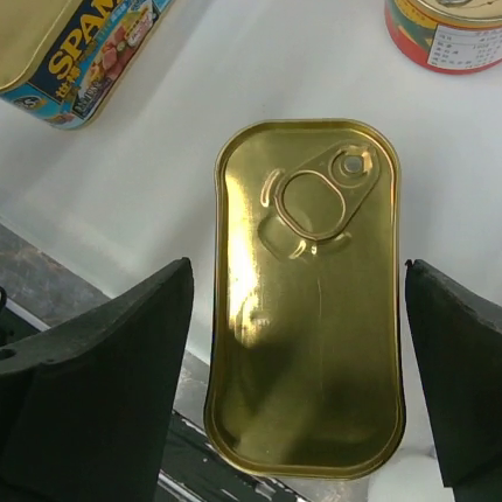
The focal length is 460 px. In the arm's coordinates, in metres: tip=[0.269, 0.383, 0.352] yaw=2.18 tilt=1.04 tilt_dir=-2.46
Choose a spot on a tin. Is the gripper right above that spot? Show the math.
Tin: at (305, 402)
Where the gripper would land: (297, 274)
Gap right in the image ≈ 0.005 m
Gap up in the image ≈ -0.035 m
Image right, in the arm's axes = (cos(yaw), sin(yaw)) = (cos(2.18), sin(2.18)) = (-0.572, 0.820)
Image up, in the arm's axes = (-sin(yaw), cos(yaw)) = (-0.820, -0.572)
Move = gap right × image right + gap up × image up = 0.005 × (-0.572, 0.820) + (-0.035) × (-0.820, -0.572) = (0.026, 0.024) m
New position = tip + move = (0.269, 0.383) + (0.026, 0.024) = (0.295, 0.407) m
Distance to move = √(0.026² + 0.024²) = 0.035 m
Lined up (within 0.02 m)? 0.035 ≥ 0.02, so no
